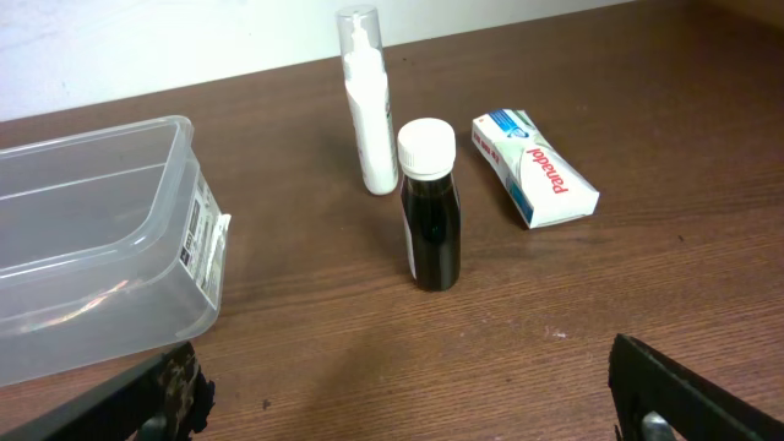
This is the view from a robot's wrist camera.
(1) How far must I translate sideways so my jaws align with the dark bottle located at (x=425, y=136)? Roughly is fine.
Solution: 2 cm right, roughly.
(2) In the camera on the hand, the white bottle located at (x=358, y=17) is how much up or down from the gripper center line? Roughly is fine.
Solution: Estimate: 8 cm up.
(3) The container located at (x=115, y=224), left or right of the fingertips, and how much? Roughly is fine.
Solution: Approximately 22 cm left.
(4) sideways move needed to align with the white bottle located at (x=358, y=17)? Roughly is fine.
Solution: It comes to 2 cm left.
(5) The white bottle located at (x=358, y=17) — how far ahead of the fingertips along the approach axis? Roughly is fine.
Solution: 23 cm from the fingertips.
(6) How far does the hand need to go straight ahead to be even with the container located at (x=115, y=224)? Roughly is fine.
Solution: About 22 cm along the axis.
(7) What depth does the camera see the dark bottle located at (x=425, y=136) at? Roughly is fine.
Solution: It's roughly 21 cm from the lens.
